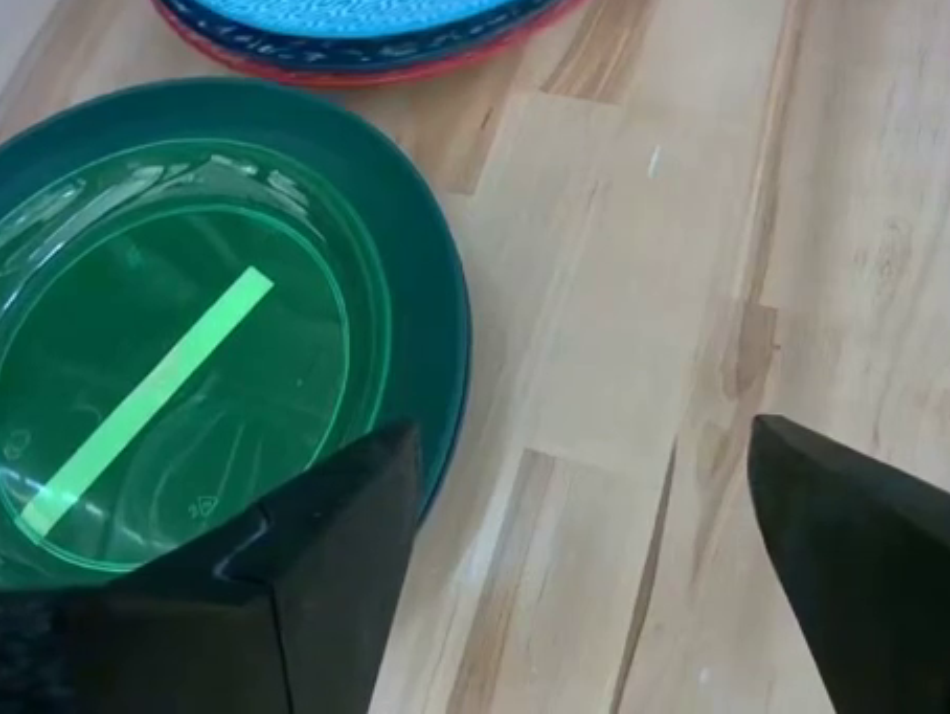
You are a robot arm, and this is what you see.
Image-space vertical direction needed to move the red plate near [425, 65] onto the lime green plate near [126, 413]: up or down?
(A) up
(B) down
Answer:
(B)
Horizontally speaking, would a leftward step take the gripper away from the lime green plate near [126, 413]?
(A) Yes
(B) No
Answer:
(B)
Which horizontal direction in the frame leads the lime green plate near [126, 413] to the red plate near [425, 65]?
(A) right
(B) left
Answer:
(A)
